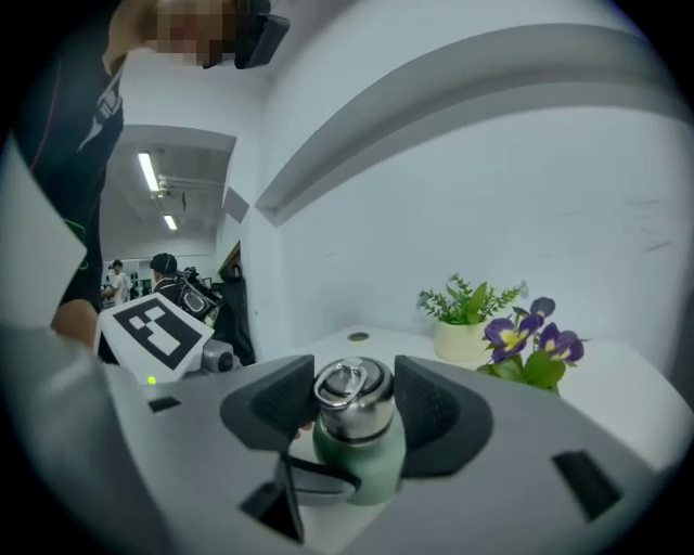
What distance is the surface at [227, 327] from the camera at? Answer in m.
0.990m.
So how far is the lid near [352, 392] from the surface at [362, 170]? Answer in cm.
64.3cm.
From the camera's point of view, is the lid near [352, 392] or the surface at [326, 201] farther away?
The surface at [326, 201].
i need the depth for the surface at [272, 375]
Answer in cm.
6.4cm.
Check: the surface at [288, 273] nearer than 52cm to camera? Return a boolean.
False
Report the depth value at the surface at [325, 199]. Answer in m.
0.686m.
